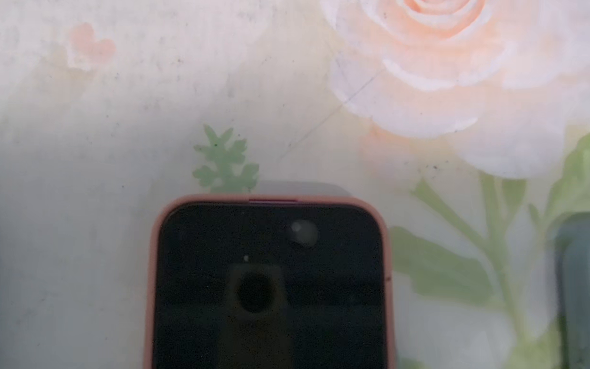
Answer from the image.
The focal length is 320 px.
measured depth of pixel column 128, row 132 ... 10.8 centimetres
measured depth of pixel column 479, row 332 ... 10.6 centimetres
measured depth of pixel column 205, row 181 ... 10.7 centimetres
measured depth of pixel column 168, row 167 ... 10.6 centimetres
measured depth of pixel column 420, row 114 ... 12.6 centimetres
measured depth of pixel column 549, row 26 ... 14.4 centimetres
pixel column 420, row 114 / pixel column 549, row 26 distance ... 6.6 centimetres
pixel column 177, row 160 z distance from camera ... 10.8 centimetres
